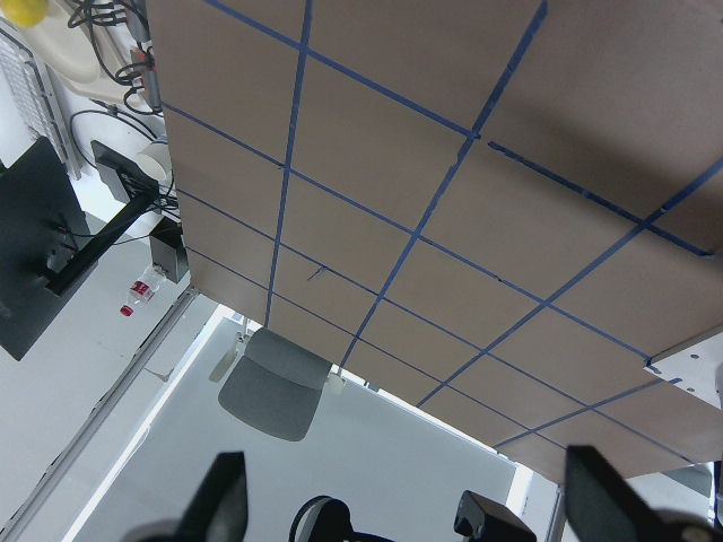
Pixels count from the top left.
I need to know: is pixel (x=512, y=252) nearer the camera than pixel (x=313, y=391) is? (Y/N)
Y
How far from the camera would you say pixel (x=95, y=367) is?
It's about 2.539 m away.
Distance of pixel (x=650, y=153) from the lens?
That's 0.569 m.
How far from the camera would you say pixel (x=375, y=322) is?
The camera is 1.172 m from pixel (x=375, y=322).
Of the two, pixel (x=415, y=270) and pixel (x=148, y=444), which is closest to the camera?
Should be pixel (x=415, y=270).
Distance, pixel (x=313, y=391) to pixel (x=148, y=444)?
approx 0.762 m
